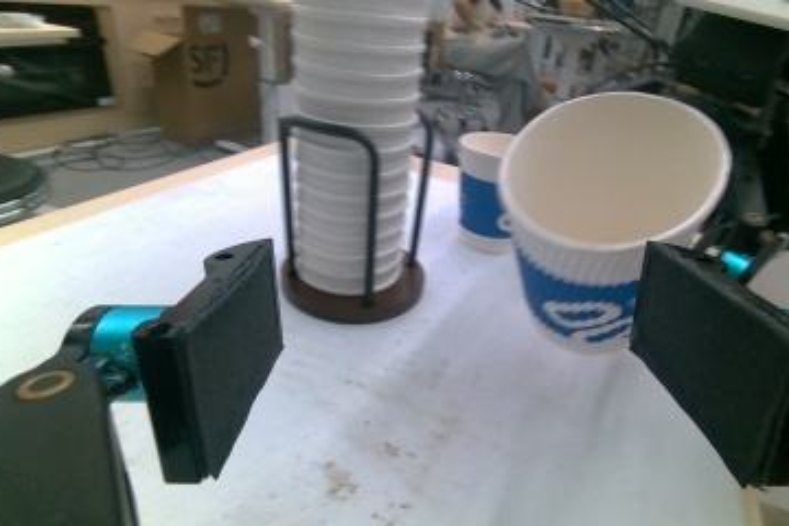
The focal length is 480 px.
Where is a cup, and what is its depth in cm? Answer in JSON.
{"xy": [483, 226], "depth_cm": 42.1}
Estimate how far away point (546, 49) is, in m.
3.136
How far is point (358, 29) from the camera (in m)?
0.256
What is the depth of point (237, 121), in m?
2.598
